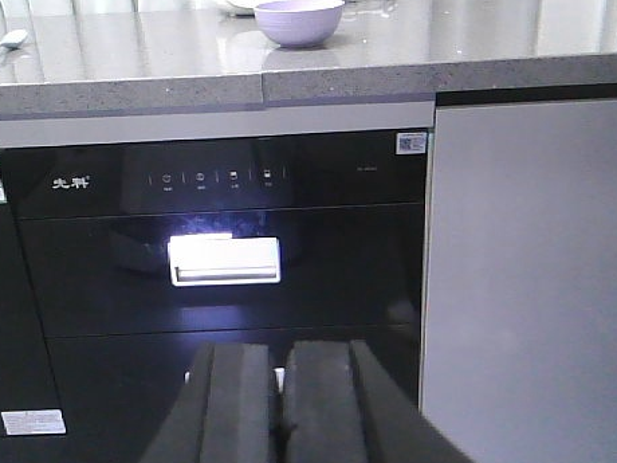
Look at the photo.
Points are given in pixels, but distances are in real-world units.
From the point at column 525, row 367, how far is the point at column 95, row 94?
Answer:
76.2 cm
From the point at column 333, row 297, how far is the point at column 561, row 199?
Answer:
35.1 cm
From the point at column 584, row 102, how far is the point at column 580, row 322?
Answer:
34.7 cm
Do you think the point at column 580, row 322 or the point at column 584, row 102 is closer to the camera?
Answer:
the point at column 584, row 102
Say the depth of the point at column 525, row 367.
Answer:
107.2 cm
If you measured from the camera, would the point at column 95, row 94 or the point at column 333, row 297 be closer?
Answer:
the point at column 95, row 94
